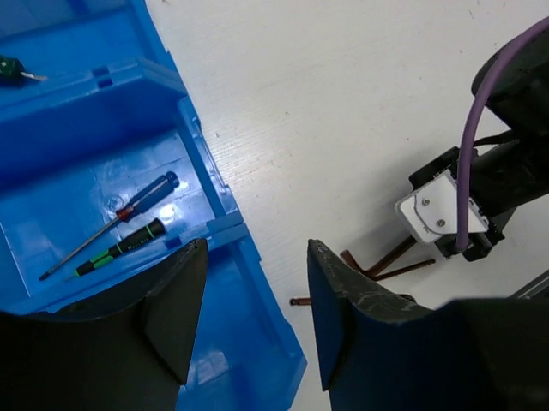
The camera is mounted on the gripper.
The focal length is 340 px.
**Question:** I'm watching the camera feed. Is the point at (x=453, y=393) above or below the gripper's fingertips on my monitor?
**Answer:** Below

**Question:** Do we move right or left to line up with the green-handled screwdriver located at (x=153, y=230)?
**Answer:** Left

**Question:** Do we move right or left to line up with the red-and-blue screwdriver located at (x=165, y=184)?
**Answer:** Left

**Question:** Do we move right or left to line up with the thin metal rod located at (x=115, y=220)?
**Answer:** Left

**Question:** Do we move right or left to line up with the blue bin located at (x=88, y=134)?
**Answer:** Left

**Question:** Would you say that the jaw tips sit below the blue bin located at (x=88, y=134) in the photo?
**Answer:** Yes

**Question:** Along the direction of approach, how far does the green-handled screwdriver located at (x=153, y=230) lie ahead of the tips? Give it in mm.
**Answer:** 126 millimeters

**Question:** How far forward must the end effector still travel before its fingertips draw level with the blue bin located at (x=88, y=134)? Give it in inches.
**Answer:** 7.0 inches

